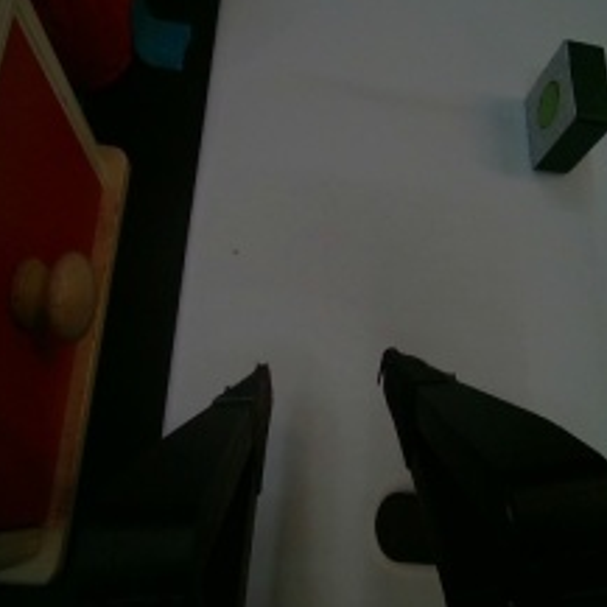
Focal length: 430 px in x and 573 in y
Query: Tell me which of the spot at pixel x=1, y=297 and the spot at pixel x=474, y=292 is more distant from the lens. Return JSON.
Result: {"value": "spot at pixel x=474, y=292"}
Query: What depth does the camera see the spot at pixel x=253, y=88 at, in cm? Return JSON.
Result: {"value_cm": 21.7}
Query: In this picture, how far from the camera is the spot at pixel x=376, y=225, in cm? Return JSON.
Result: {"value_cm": 20.4}
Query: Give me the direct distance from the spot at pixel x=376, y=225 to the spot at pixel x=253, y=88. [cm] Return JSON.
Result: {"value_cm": 8.0}
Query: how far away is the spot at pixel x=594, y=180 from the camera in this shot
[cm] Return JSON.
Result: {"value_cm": 21.8}
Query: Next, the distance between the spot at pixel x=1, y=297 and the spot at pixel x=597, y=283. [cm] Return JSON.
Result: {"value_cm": 24.5}
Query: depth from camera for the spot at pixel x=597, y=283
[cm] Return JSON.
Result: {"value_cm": 20.4}
